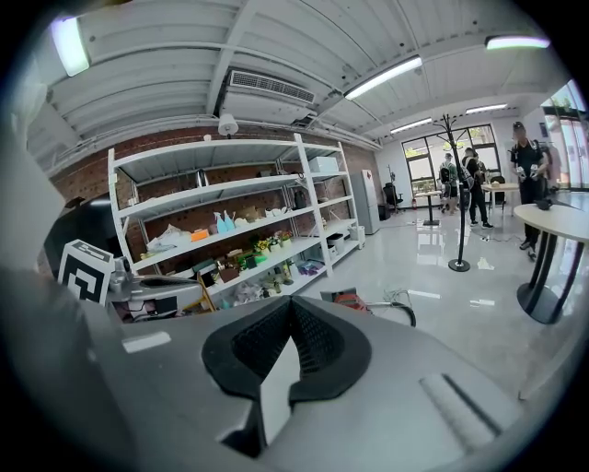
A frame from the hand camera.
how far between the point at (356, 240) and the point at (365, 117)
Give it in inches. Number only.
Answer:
120.0
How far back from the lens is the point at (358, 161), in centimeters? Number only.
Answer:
370.4
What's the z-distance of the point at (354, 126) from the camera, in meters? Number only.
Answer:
3.043
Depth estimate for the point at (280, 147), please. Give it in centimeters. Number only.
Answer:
152.4
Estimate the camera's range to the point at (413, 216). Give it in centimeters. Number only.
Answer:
334.5
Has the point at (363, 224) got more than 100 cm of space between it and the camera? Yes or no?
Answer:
yes
